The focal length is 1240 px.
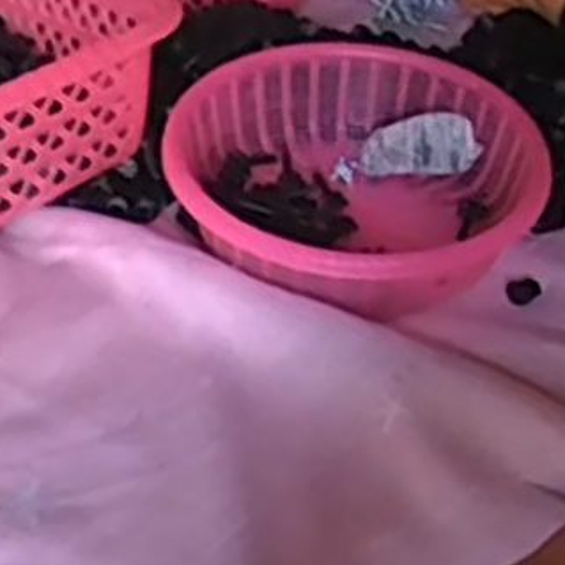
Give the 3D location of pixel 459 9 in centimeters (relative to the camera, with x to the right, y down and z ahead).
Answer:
(11.4, -17.5, 77.8)

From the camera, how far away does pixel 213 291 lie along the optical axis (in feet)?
1.680

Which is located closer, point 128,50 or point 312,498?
point 312,498

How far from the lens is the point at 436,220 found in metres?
0.585

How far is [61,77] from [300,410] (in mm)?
168

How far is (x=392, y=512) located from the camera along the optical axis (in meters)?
0.432

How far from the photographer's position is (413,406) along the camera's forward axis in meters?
0.457

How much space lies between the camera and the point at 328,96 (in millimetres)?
608

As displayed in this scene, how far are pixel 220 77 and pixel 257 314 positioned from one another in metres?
0.136

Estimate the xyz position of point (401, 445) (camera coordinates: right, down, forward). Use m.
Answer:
(0.043, 0.058, 0.449)

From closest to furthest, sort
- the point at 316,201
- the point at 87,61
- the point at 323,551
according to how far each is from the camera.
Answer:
the point at 323,551
the point at 87,61
the point at 316,201

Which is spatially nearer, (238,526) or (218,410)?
(238,526)

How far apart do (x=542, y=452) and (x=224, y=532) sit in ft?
0.380

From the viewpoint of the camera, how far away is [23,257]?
0.550 metres

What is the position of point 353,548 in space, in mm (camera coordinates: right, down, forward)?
(24, 88, 422)

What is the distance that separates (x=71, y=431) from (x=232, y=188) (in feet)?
0.516

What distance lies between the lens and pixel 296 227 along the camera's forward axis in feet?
1.842

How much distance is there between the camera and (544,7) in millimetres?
682

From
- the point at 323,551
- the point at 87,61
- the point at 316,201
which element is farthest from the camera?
the point at 316,201

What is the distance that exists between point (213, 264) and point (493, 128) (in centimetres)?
15.2

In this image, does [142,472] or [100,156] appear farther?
[100,156]

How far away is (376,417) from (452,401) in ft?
0.094

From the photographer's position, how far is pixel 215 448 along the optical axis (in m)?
0.456
